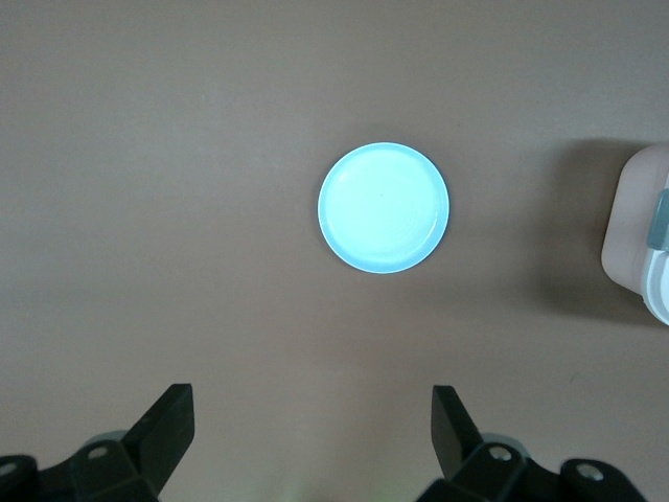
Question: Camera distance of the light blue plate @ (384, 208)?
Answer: 591 millimeters.

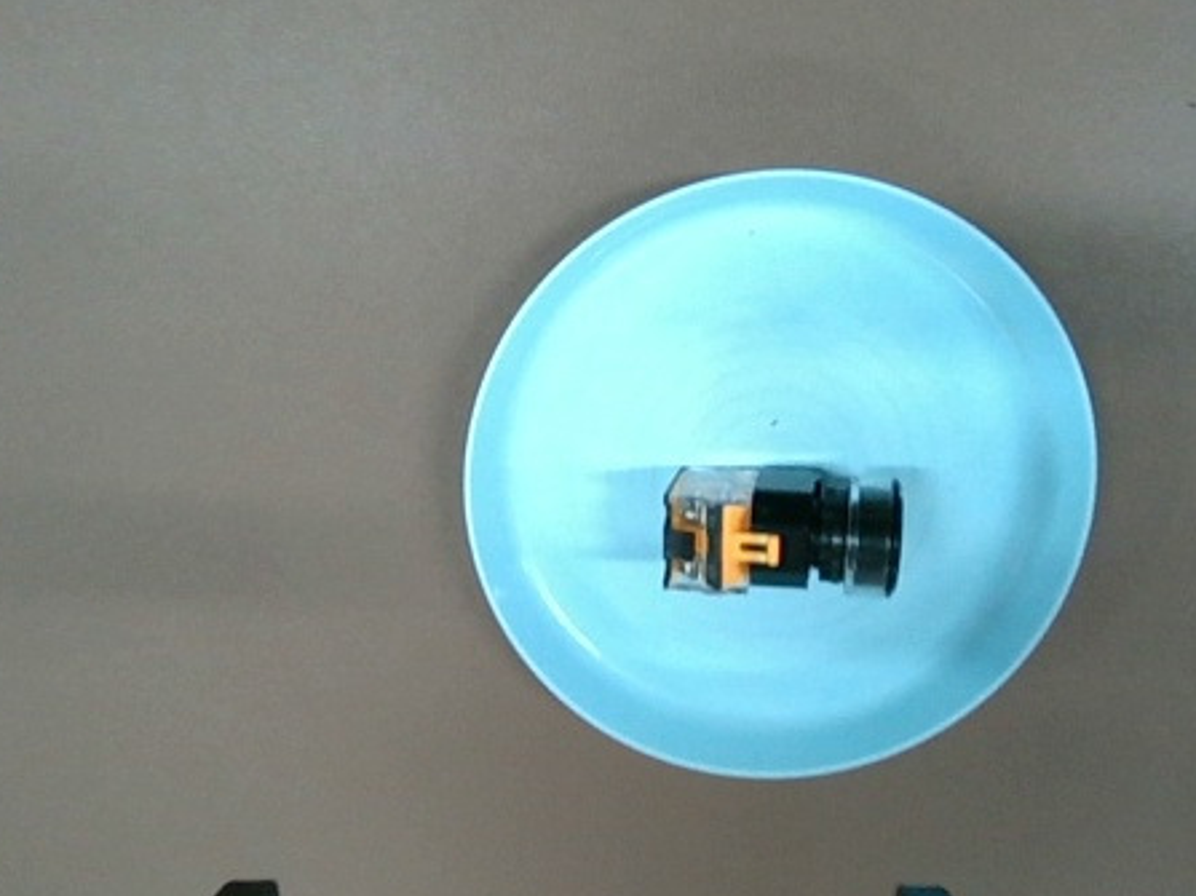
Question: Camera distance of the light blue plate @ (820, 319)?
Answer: 305 millimeters.

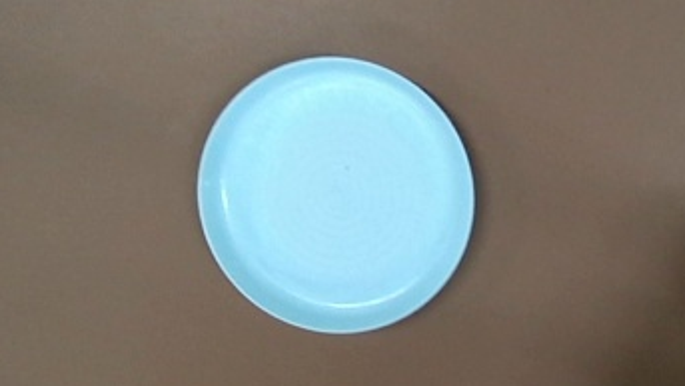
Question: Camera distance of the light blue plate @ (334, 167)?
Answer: 529 millimeters.

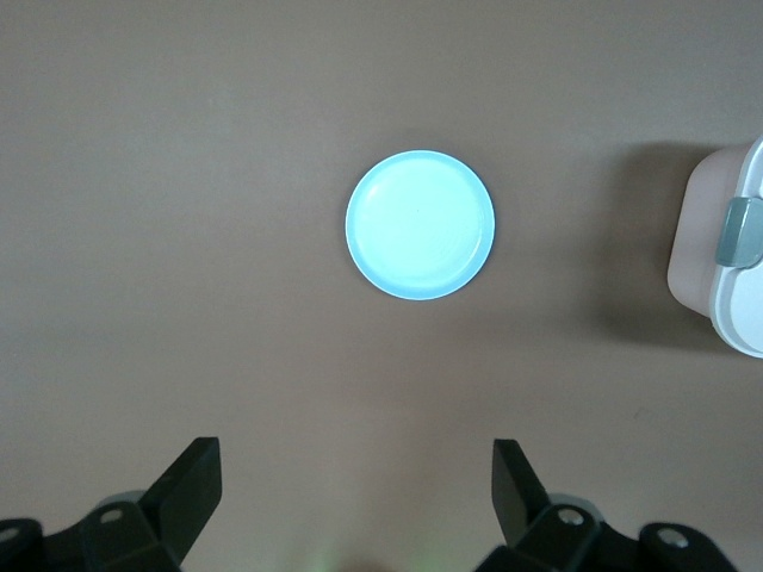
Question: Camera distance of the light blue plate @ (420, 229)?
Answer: 591 millimeters.

